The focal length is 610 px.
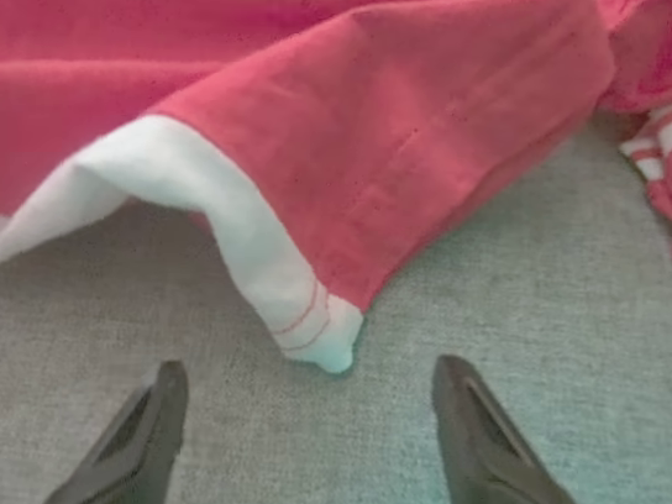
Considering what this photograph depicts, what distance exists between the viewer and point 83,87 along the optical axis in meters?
0.127

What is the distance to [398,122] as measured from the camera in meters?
0.137

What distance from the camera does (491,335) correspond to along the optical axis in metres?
0.139

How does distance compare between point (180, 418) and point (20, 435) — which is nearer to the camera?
point (180, 418)

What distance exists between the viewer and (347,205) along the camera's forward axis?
0.443 ft

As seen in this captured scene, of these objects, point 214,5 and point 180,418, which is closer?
point 180,418

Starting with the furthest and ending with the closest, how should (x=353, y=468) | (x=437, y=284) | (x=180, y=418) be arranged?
(x=437, y=284) → (x=353, y=468) → (x=180, y=418)

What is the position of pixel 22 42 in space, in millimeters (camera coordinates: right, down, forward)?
(-70, -47, 138)

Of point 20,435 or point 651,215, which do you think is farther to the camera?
point 651,215

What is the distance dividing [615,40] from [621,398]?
0.280ft

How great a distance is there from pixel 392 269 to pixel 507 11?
0.059 meters

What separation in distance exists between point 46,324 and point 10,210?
0.093 feet

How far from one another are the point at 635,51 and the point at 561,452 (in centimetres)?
10.1

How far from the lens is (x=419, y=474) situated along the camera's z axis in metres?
0.119

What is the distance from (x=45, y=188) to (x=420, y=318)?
0.084m

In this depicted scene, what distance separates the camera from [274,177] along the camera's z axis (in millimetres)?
121

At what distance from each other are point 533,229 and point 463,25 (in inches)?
2.12

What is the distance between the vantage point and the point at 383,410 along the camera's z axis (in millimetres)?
127

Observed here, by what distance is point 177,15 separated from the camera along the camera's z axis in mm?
139

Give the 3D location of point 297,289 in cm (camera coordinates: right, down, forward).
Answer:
(-0.8, 0.8, 12.3)

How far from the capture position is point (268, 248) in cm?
11.9

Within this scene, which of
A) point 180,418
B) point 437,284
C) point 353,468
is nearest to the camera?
point 180,418

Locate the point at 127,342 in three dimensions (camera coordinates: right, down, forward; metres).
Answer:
(-0.048, 0.021, 0.137)
